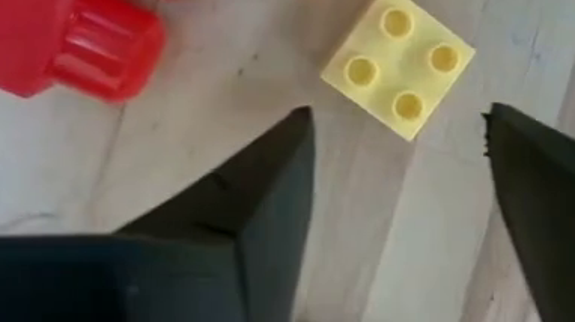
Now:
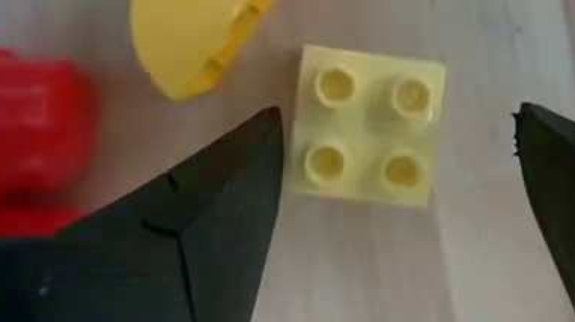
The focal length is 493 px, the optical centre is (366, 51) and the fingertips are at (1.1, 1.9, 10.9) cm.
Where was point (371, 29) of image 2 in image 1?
out of view
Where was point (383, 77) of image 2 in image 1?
[430, 35]
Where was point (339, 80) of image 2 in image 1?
[400, 21]
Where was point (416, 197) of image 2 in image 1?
[406, 130]
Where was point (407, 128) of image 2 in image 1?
[427, 78]
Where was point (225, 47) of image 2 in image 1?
out of view
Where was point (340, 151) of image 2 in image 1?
[375, 69]
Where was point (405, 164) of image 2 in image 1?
[411, 103]
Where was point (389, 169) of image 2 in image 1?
[399, 100]
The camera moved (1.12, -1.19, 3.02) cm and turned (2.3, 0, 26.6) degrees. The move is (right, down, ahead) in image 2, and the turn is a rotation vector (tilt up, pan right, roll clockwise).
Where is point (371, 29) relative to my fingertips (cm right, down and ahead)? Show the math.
Same point in image 1: out of view, so can't triangulate
Depth by eye ≈ 12.6 cm
Right of the camera = (x - centre x) · depth / focal length = (371 - 366) · 12.6 / 493 = 0.1 cm
Down from the camera = (y - centre y) · depth / focal length = (29 - 51) · 12.6 / 493 = -0.6 cm
Offset = (right, down, depth) - fingertips = (0.1, -0.6, 12.6) - (1.1, 1.9, 10.9) = (-1.0, -2.5, 1.7) cm
Between the fingers? no
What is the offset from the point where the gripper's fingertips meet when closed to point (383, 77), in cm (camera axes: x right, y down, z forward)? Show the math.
Same point in image 1: (430, 35)
Lens distortion: small
With the camera's turn undone = (430, 35) rotated by (-2.3, 0, -26.6) degrees = (420, 27)
Parallax in y = 27 - 77 = -50 px
Pixels from centre = 27 - 51 = -24 px
Depth = (focal length · move down - pixels from centre · move ahead) / parallax = (493 · (-1.19) - (-24) · 3.02) / (-50) = (-586.67 - (-72.48)) / (-50) = -514.19 / (-50) = 10.3 cm
Right of the camera = (x - centre x) · depth / focal length = (383 - 366) · 10.3 / 493 = 0.4 cm
Down from the camera = (y - centre y) · depth / focal length = (77 - 51) · 10.3 / 493 = 0.5 cm
Offset = (right, down, depth) - fingertips = (0.4, 0.5, 10.3) - (1.1, 1.9, 10.9) = (-0.7, -1.4, -0.6) cm
Between the fingers? maybe
